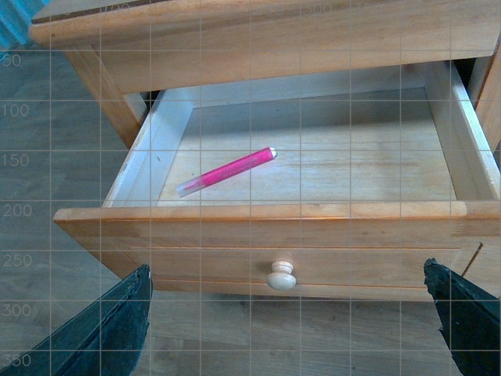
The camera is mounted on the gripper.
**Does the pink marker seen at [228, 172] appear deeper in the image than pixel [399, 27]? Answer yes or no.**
yes

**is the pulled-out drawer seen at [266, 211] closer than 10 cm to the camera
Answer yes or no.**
no

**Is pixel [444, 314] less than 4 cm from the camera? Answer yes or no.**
no

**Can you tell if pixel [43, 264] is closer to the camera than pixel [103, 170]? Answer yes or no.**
yes

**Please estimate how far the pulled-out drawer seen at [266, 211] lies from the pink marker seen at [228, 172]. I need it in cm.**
My estimate is 18.3 cm.

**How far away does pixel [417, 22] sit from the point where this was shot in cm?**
I'd estimate 28.6 cm.

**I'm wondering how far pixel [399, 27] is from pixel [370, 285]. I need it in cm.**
My estimate is 22.8 cm.

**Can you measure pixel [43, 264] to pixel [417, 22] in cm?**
I get 89.0 cm.

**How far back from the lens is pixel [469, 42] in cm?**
I'd estimate 29.4 cm.

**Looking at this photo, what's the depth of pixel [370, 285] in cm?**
It's 30.7 cm away.

